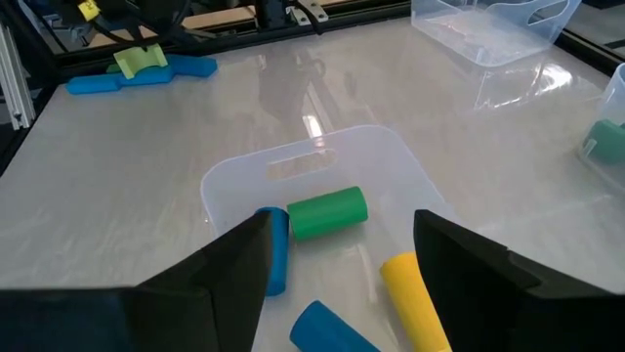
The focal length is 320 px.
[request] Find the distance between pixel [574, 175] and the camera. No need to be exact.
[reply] Depth: 284mm.
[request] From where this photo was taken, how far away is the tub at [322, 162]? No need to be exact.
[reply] I'd say 242mm.
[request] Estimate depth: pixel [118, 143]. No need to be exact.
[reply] Maybe 375mm.
